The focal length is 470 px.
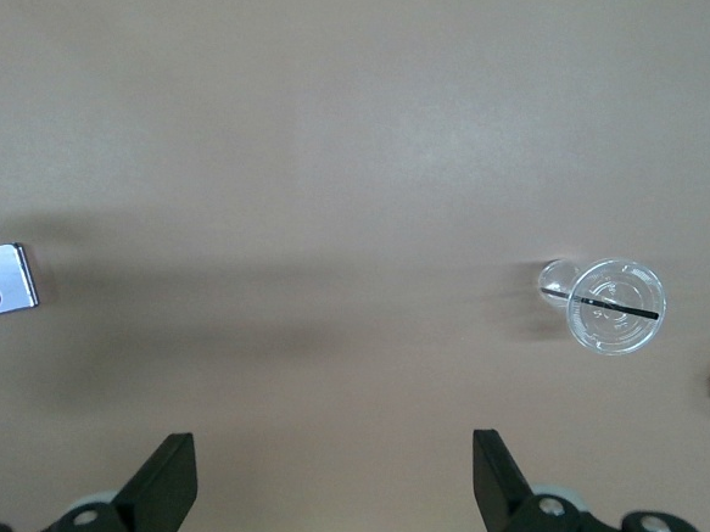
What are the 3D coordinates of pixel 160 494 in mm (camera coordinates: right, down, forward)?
(-52, 61, 125)

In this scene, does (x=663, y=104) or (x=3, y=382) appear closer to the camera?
(x=663, y=104)

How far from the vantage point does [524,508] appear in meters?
0.107

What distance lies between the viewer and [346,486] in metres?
0.653

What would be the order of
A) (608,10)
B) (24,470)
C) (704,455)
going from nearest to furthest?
(608,10), (704,455), (24,470)

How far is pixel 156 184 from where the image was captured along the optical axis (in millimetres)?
603

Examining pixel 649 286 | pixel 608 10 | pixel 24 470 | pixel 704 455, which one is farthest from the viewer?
pixel 24 470

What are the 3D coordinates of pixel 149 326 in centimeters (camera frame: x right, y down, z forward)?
(-27.4, 8.1, 63.2)

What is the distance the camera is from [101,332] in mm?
636

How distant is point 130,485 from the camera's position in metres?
0.119

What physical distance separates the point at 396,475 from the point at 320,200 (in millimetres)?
389

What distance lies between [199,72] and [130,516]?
0.569 metres

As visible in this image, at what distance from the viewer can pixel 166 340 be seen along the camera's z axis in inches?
24.94

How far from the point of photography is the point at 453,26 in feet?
1.828

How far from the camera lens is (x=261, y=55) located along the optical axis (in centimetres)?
57.3

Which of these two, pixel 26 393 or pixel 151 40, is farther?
pixel 26 393

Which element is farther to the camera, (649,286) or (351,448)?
(351,448)

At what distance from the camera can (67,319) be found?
0.636 meters

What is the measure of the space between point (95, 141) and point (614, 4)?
653 mm

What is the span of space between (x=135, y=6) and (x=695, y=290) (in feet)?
2.569

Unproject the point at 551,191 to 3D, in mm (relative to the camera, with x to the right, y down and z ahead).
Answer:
(244, -93, 580)

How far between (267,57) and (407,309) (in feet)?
1.174

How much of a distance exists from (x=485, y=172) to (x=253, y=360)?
387mm
